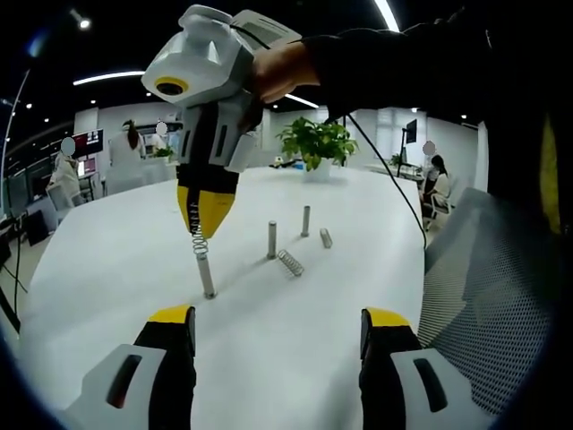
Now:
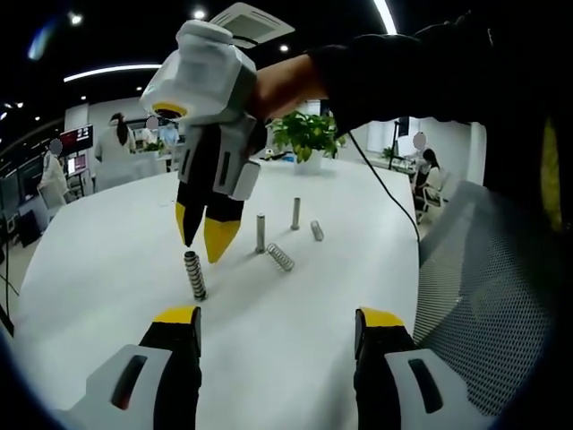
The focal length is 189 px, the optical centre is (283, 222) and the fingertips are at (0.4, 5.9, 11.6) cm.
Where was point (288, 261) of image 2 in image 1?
[298, 267]
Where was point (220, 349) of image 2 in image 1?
[224, 351]
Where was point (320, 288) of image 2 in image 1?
[329, 292]
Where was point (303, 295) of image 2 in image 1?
[311, 299]
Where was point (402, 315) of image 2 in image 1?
[407, 315]
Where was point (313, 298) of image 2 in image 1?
[321, 302]
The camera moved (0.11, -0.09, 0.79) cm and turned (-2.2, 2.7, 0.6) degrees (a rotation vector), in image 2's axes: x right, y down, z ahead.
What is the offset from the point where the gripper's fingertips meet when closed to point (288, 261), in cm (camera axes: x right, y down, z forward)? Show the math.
Match in image 1: (298, 267)
Lens distortion: small
Without the rotation = (298, 267) rotated by (2.2, -2.7, -0.6) degrees = (289, 259)
Shift in y = 259 − 261 = -2 px, too small to triangulate
Depth ≈ 24.8 cm
Right of the camera = (x − centre x) × depth ÷ focal length = (288 − 283) × 24.8 ÷ 189 = 0.7 cm
Down from the camera = (y − centre y) × depth ÷ focal length = (261 − 222) × 24.8 ÷ 189 = 5.1 cm
Offset = (right, down, depth) − fingertips = (0.7, 5.1, 24.8) − (0.4, 5.9, 11.6) = (0.3, -0.8, 13.2) cm
Between the fingers? no
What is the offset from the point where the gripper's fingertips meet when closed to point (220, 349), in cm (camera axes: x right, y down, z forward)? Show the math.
Match in image 1: (224, 351)
Lens distortion: too large to triangulate
Depth ≈ 13.1 cm
Right of the camera ≈ -5.4 cm
Down from the camera ≈ 11.0 cm
Offset = (right, down, depth) − fingertips = (-5.4, 11.0, 13.1) − (0.4, 5.9, 11.6) = (-5.8, 5.1, 1.5) cm
Between the fingers? no
